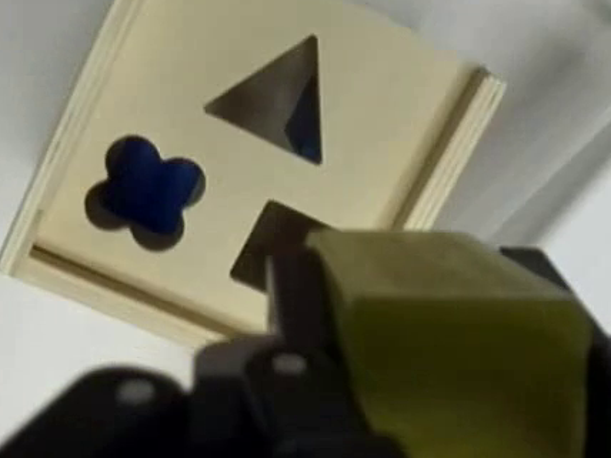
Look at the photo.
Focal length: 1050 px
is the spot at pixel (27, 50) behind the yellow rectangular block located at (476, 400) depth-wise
Yes
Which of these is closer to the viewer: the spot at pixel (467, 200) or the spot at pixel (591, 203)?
Pretty sure it's the spot at pixel (591, 203).
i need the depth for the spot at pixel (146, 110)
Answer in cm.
I'd estimate 37.0 cm.
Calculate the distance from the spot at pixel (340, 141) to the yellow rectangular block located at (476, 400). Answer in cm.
The distance is about 25.8 cm.
